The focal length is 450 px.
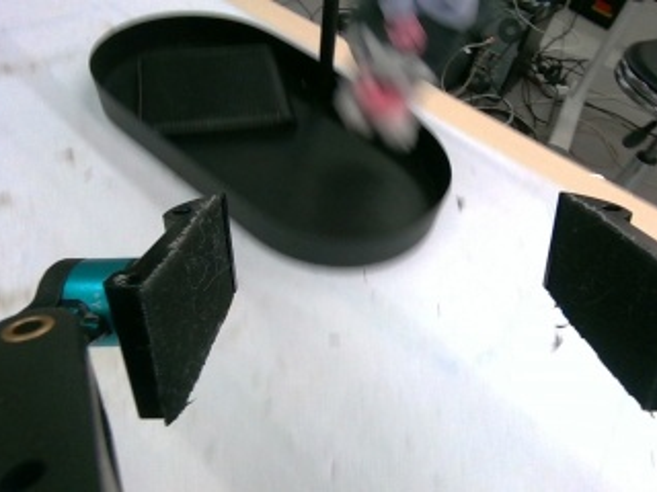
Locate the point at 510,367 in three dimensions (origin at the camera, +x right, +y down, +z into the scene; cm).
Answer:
(10.3, 6.9, 24.6)

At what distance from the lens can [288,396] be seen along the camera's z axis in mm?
224

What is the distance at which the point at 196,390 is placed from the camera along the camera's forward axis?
0.221 m

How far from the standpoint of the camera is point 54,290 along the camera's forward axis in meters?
0.081

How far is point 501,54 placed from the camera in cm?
149.2

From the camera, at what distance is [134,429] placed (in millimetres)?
207

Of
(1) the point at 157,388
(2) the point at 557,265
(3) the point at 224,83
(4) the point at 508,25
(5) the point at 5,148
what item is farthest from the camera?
(4) the point at 508,25

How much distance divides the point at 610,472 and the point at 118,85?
1.382 feet

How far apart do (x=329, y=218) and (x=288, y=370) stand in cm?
11.0

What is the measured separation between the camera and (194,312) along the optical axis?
3.50 inches

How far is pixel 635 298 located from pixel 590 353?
0.212 metres

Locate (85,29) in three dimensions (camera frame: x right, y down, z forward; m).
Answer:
(-0.220, -0.197, 0.416)

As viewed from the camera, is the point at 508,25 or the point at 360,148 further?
the point at 508,25

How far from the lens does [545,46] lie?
5.962 ft

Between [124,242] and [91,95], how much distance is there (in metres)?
0.156

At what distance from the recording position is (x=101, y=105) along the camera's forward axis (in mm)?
332

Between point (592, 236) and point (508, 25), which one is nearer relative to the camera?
point (592, 236)
